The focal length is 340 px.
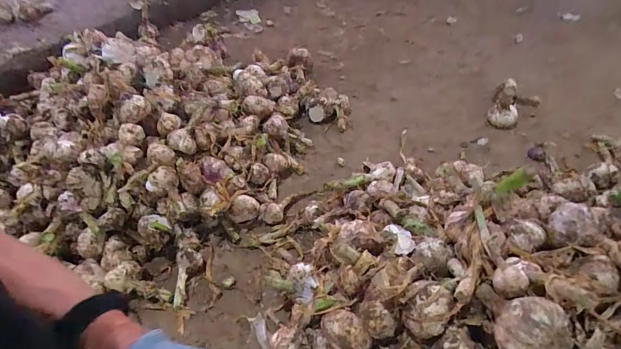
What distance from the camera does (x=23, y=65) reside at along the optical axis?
2.924ft

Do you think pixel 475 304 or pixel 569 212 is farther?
pixel 569 212

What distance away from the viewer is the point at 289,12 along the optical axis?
1.192 metres

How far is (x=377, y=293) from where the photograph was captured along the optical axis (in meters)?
0.377

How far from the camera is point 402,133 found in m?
0.745

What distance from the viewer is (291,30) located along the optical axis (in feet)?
3.928

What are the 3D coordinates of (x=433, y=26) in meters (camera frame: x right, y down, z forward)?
(0.416, -0.503, 1.187)

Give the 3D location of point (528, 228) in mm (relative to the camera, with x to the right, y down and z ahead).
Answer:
(247, 61, 392)

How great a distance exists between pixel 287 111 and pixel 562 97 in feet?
2.048

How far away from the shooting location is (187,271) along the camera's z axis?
529 millimetres

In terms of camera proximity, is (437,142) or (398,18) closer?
(437,142)

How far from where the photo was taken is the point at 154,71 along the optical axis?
633mm

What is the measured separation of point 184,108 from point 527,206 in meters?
0.570

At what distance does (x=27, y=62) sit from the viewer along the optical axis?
0.889m

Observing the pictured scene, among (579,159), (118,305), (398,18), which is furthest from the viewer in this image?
(398,18)

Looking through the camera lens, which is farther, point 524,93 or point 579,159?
point 524,93

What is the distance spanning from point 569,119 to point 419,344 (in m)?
0.680

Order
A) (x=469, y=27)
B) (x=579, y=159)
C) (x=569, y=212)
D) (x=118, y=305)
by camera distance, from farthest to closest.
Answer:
(x=469, y=27)
(x=579, y=159)
(x=569, y=212)
(x=118, y=305)

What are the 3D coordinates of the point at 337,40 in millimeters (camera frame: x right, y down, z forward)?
(86, -429, 1111)

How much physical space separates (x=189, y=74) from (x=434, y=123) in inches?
21.48

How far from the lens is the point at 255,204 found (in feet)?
1.982

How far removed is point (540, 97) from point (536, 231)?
554 mm

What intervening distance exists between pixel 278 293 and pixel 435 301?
0.851 feet
